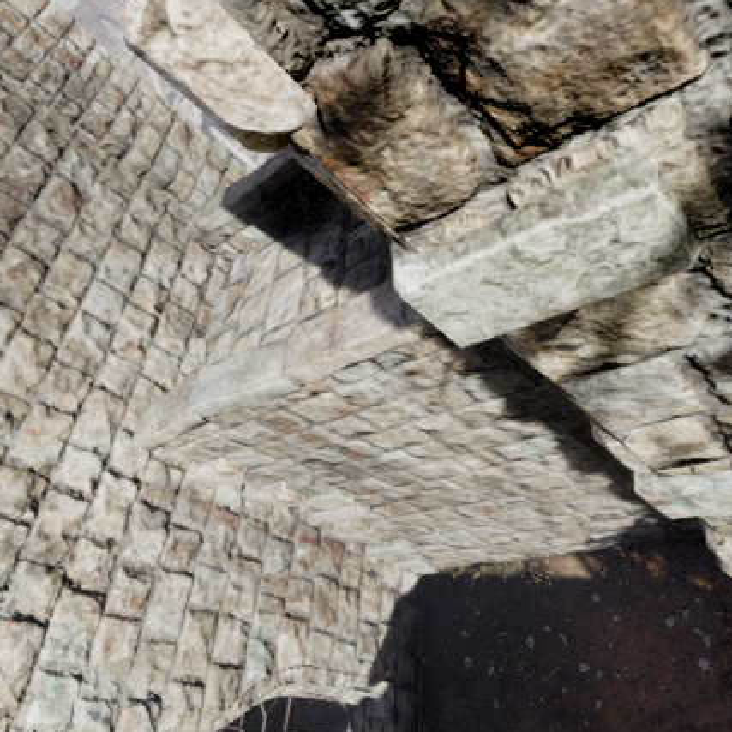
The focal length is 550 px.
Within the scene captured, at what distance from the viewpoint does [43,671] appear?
509cm

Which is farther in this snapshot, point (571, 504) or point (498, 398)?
point (571, 504)

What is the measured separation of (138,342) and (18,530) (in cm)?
237

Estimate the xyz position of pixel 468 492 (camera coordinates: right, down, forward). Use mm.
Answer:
(1144, 1390, 6418)

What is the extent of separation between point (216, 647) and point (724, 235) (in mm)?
6766

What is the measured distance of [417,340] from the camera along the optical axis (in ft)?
12.7

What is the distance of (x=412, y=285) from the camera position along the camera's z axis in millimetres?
1340

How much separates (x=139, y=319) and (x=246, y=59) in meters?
6.36

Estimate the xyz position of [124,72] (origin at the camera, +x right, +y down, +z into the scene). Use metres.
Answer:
(-3.32, -4.03, 7.00)

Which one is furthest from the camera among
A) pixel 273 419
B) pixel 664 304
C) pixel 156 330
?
pixel 156 330

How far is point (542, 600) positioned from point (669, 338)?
298 inches

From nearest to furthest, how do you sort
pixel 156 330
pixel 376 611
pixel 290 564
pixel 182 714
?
1. pixel 182 714
2. pixel 156 330
3. pixel 290 564
4. pixel 376 611

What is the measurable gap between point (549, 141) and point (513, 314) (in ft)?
1.53

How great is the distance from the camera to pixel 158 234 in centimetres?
722

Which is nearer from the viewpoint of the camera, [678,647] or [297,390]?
[297,390]

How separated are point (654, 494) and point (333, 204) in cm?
527

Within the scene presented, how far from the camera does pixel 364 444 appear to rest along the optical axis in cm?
550

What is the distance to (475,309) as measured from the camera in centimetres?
138

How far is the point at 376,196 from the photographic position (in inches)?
46.0

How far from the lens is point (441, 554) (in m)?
8.78

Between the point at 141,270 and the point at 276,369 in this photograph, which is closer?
the point at 276,369

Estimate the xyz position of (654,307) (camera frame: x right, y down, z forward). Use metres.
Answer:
(0.74, -0.16, 1.44)

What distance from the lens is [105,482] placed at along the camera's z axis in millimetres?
5928
